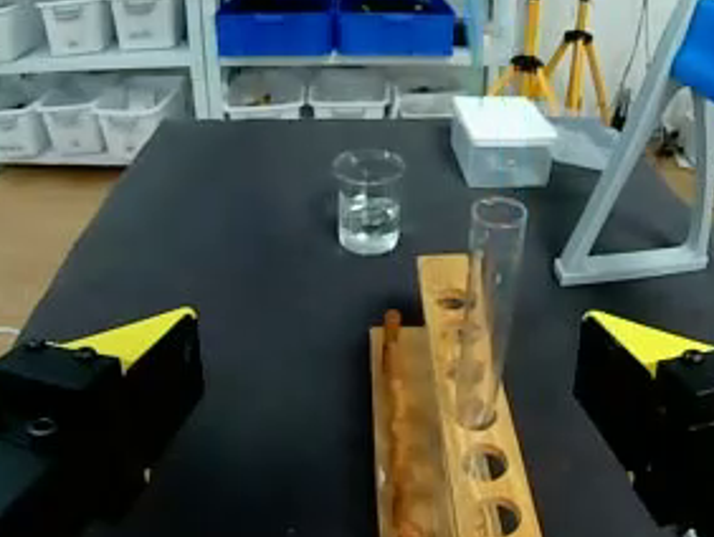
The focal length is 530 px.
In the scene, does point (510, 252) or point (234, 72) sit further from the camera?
point (234, 72)

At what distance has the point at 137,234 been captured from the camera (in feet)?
1.727

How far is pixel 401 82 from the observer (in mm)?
2201

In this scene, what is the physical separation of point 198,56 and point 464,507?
1899 millimetres

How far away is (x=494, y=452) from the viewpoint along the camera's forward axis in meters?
0.246

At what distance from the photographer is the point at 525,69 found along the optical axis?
1701 millimetres

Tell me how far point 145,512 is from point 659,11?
2843 mm

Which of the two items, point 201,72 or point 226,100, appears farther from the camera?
point 226,100

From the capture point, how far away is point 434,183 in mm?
616

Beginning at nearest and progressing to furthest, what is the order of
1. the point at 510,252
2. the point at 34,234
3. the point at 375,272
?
the point at 510,252 → the point at 375,272 → the point at 34,234

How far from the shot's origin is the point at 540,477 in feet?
1.035

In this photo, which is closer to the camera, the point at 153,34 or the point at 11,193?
the point at 153,34

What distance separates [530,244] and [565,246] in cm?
3.6

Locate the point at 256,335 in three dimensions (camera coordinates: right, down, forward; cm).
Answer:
(-8.0, 5.6, 42.5)

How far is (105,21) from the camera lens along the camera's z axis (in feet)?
5.804

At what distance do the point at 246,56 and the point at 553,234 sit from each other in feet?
4.949

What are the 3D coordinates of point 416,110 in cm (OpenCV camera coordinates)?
(24.1, -63.9, 209.1)

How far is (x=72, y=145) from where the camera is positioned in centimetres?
198.2

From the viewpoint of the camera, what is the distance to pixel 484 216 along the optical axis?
0.195 m

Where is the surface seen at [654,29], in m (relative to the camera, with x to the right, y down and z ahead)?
(1.517, -1.138, 2.198)

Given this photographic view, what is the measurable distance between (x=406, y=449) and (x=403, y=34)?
164.7cm

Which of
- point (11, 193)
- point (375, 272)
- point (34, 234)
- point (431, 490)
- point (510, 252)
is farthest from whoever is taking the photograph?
point (11, 193)

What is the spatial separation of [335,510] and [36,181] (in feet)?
7.639
